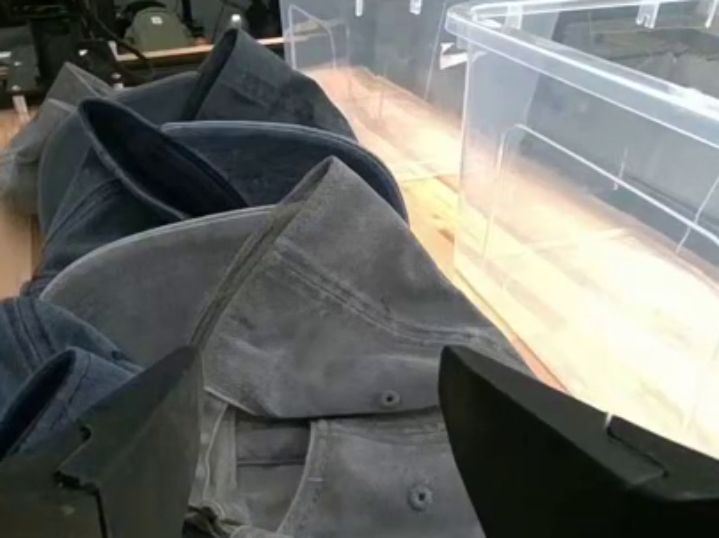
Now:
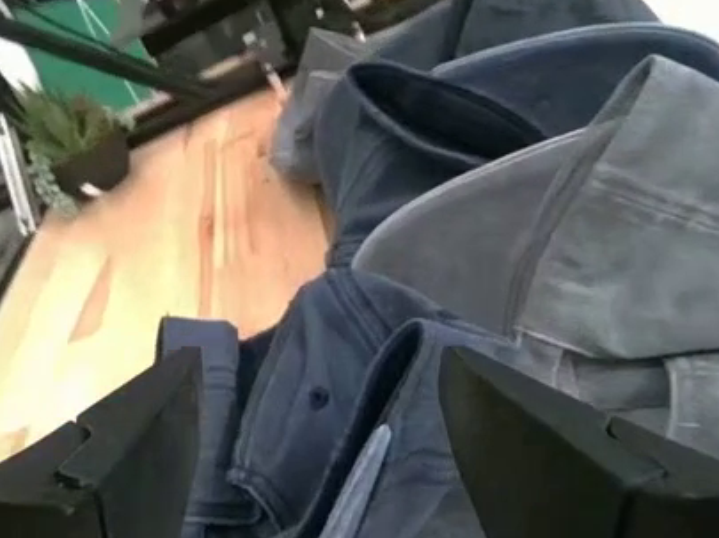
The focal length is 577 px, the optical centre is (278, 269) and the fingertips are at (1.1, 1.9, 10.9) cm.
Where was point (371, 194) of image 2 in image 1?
[84, 232]
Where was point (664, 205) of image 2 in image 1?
[327, 285]
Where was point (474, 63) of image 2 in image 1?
[200, 129]
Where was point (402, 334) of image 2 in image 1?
[53, 363]
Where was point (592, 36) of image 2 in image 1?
[299, 133]
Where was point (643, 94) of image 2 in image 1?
[321, 186]
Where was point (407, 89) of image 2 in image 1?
[136, 137]
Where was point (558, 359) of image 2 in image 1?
[222, 413]
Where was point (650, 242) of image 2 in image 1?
[312, 315]
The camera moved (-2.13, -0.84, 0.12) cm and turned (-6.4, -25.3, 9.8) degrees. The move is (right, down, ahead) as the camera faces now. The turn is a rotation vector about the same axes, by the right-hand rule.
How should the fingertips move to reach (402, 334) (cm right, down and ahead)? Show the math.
In image 1: (53, 363)
Lens distortion: small
Without the rotation = (53, 363) rotated by (6.4, 25.3, -9.8) degrees = (331, 306)
Parallax in x = 331 − 402 = -71 px
Pixels from centre = 331 − 278 = 53 px
Depth = (focal length × move right − pixels from centre × move ahead) / parallax = (577 × (-2.13) − 53 × 0.12) / (-71) = (-1229.01 − 6.36) / (-71) = -1235.37 / (-71) = 17.4 cm
Right of the camera = (x − centre x) × depth / focal length = (402 − 278) × 17.4 / 577 = 3.7 cm
Down from the camera = (y − centre y) × depth / focal length = (334 − 269) × 17.4 / 577 = 2.0 cm
Offset = (right, down, depth) − fingertips = (3.7, 2.0, 17.4) − (1.1, 1.9, 10.9) = (2.6, 0.1, 6.5) cm
Would the fingertips close on that exact spot? no
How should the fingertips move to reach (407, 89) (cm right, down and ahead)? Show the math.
In image 1: (136, 137)
Lens distortion: small
Without the rotation = (136, 137) rotated by (6.4, 25.3, -9.8) degrees = (367, 74)
Parallax in x = 367 − 407 = -40 px
Pixels from centre = 367 − 278 = 89 px
Depth = (focal length × move right − pixels from centre × move ahead) / parallax = (577 × (-2.13) − 89 × 0.12) / (-40) = (-1229.01 − 10.68) / (-40) = -1239.69 / (-40) = 31.0 cm
Right of the camera = (x − centre x) × depth / focal length = (407 − 278) × 31.0 / 577 = 6.9 cm
Down from the camera = (y − centre y) × depth / focal length = (89 − 269) × 31.0 / 577 = -9.7 cm
Offset = (right, down, depth) − fingertips = (6.9, -9.7, 31.0) − (1.1, 1.9, 10.9) = (5.8, -11.6, 20.1) cm
Would the fingertips close on that exact spot? no
